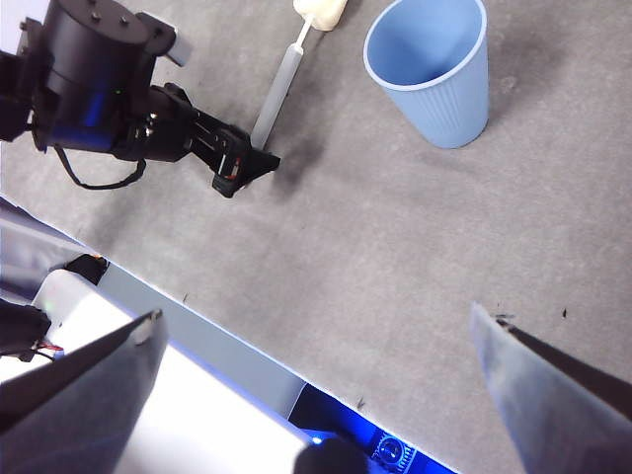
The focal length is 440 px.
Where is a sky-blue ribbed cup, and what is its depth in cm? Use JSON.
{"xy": [425, 44], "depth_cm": 35.2}
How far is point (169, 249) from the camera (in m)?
0.50
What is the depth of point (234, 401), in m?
0.40
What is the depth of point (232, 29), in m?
0.57
